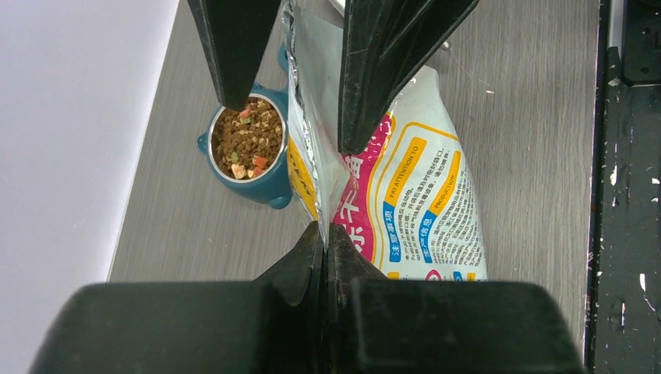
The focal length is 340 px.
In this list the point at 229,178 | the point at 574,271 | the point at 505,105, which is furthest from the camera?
the point at 229,178

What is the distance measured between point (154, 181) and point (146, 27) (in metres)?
0.32

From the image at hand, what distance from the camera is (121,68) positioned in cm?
62.9

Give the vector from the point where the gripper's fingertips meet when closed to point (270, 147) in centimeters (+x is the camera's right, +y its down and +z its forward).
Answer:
(-7.2, -6.9, 27.6)

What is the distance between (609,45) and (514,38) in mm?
88

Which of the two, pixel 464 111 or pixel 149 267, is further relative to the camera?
pixel 149 267

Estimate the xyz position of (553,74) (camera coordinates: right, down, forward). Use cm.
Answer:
(23.5, -12.0, 35.1)

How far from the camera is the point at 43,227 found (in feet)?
1.79

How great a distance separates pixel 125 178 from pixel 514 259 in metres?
0.66

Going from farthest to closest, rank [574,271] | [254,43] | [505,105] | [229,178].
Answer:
[229,178]
[505,105]
[574,271]
[254,43]

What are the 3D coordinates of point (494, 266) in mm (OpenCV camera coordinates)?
(166, 80, 339)

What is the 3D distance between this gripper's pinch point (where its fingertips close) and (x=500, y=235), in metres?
0.26

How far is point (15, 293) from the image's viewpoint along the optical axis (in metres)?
0.52

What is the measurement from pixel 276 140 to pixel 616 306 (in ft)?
1.25

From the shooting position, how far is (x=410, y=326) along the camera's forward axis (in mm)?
31

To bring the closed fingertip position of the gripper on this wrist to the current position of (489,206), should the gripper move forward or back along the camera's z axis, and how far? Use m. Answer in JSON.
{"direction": "forward", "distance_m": 0.204}

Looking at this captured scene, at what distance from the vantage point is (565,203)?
323 millimetres

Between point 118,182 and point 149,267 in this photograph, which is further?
point 118,182

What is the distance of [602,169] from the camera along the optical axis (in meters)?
0.32

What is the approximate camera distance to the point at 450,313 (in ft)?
0.11

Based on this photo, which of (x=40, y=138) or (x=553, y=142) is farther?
(x=40, y=138)

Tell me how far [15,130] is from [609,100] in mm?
772

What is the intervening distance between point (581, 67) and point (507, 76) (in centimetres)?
6.8

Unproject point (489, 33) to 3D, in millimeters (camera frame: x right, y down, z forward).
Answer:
(186, -180, 390)

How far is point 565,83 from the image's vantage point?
1.130 ft

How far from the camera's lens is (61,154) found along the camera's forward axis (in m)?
0.56

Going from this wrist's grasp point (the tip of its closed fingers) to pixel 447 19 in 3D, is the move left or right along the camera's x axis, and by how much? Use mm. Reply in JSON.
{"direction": "right", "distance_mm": 45}
